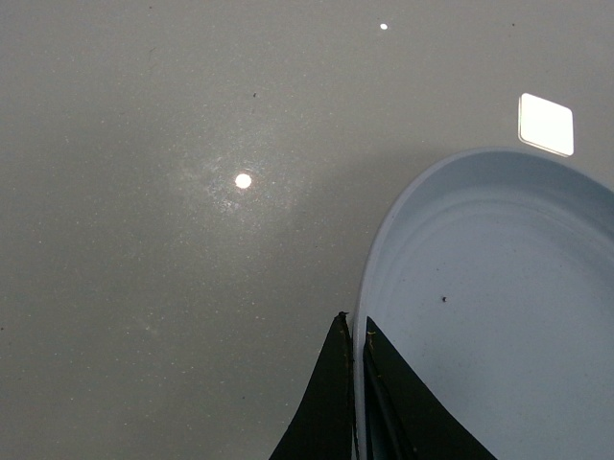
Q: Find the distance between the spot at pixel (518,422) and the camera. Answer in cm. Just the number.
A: 12.7
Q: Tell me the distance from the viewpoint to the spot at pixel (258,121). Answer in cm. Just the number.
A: 18.0
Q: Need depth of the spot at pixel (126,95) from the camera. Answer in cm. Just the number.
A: 17.3
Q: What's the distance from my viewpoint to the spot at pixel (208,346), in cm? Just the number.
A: 14.1
